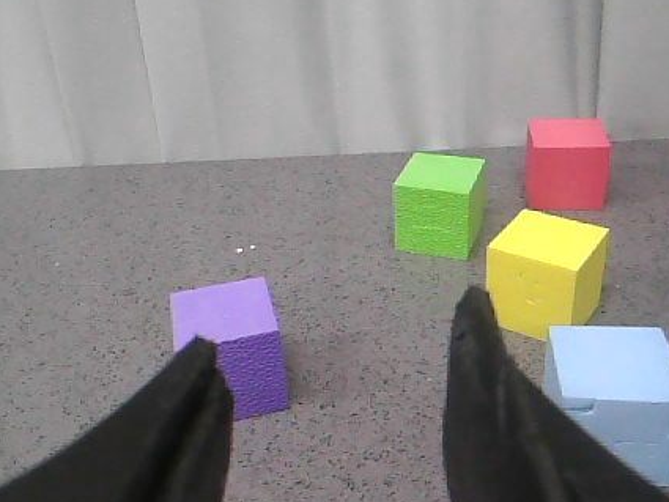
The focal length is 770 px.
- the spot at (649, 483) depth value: 82 millimeters
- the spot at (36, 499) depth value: 74 millimeters
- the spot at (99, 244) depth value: 667 millimeters
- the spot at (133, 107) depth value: 773 millimeters
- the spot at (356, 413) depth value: 469 millimeters
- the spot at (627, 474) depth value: 84 millimeters
